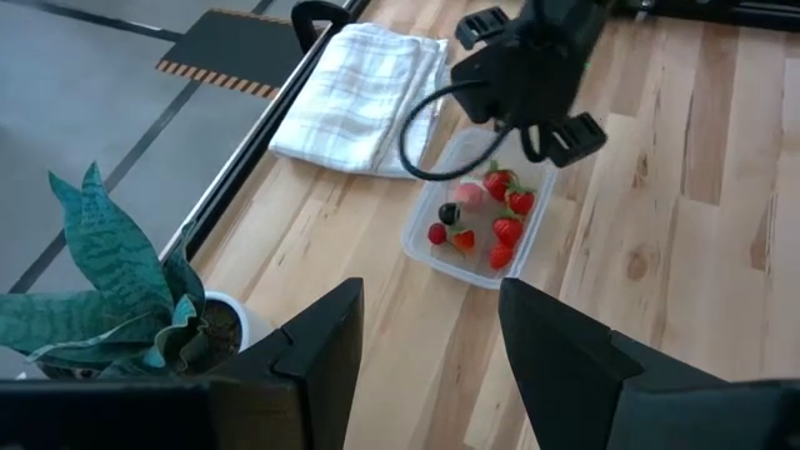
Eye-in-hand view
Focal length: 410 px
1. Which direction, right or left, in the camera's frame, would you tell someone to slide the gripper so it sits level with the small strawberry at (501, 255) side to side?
right
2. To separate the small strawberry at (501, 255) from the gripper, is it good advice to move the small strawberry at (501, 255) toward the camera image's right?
yes
